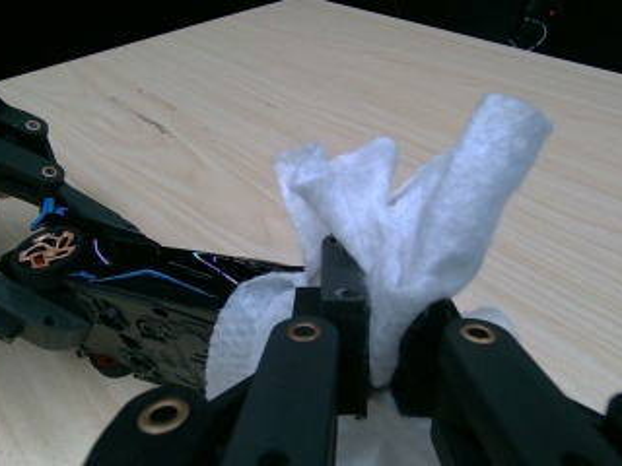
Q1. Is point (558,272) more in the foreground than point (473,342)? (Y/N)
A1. N

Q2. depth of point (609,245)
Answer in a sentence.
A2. Point (609,245) sits 8.4 inches from the camera.

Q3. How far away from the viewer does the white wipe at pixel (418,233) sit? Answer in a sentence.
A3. The photo places the white wipe at pixel (418,233) at a depth of 3.3 inches.

